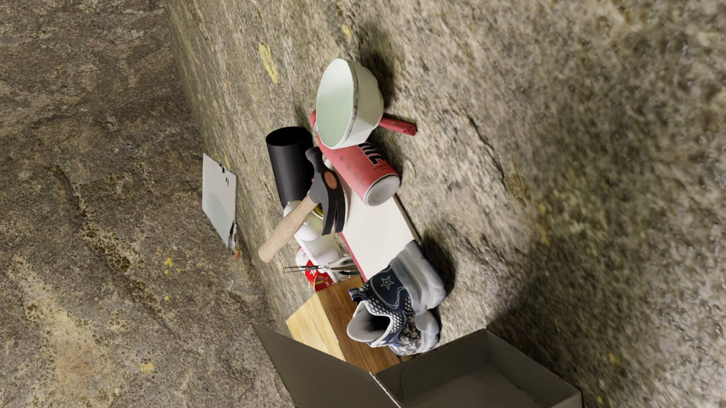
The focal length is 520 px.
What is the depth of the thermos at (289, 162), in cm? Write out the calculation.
Edge pixels: (284, 127), (301, 200)
Real span across the view ~ 15.9 cm
Span in the image = sqrt((301 - 284)**2 + (200 - 127)**2) = 75 px
Depth = focal length * real span / span in the image = 520 * 15.9 / 75 = 110.2 cm
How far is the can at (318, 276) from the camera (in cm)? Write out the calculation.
Edge pixels: (296, 252), (335, 282)
Real span across the view ~ 11.1 cm
Span in the image = sqrt((335 - 296)**2 + (282 - 252)**2) = 49 px
Depth = focal length * real span / span in the image = 520 * 11.1 / 49 = 117.8 cm
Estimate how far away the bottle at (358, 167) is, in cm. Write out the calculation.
Edge pixels: (318, 136), (376, 206)
Real span across the view ~ 13.0 cm
Span in the image = sqrt((376 - 318)**2 + (206 - 136)**2) = 91 px
Depth = focal length * real span / span in the image = 520 * 13.0 / 91 = 74.3 cm
